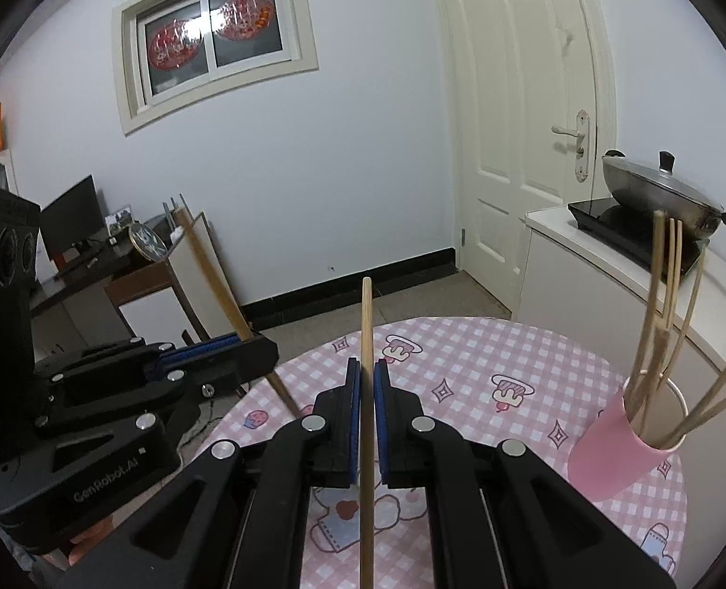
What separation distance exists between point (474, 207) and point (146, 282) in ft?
5.034

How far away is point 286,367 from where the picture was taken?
14.47 inches

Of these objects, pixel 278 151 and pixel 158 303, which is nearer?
pixel 158 303

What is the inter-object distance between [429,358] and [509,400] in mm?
113

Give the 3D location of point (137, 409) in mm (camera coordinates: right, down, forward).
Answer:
(-71, 36, 66)

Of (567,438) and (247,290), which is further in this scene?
(247,290)

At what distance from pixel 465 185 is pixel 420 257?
1.722ft

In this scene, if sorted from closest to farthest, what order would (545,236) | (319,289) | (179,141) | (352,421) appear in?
(352,421)
(545,236)
(179,141)
(319,289)

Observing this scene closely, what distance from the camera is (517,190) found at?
3.558ft

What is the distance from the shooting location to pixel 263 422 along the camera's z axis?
0.297 metres

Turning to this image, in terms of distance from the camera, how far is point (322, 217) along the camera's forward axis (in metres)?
1.479

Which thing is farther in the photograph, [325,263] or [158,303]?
[325,263]

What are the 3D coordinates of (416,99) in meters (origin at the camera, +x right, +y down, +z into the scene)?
(0.275, -1.004, 1.242)

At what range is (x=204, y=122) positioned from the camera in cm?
106.3

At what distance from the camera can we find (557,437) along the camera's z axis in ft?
0.728

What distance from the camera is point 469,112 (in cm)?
116.2

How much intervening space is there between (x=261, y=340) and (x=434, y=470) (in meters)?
0.087

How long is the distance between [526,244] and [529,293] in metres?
0.111

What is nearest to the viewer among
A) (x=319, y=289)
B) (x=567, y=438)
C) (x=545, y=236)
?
(x=567, y=438)

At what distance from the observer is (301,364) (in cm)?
37.0

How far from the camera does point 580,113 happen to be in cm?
60.2

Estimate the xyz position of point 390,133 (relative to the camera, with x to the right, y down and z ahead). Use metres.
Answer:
(0.138, -0.819, 1.321)

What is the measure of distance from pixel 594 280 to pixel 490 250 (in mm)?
1106
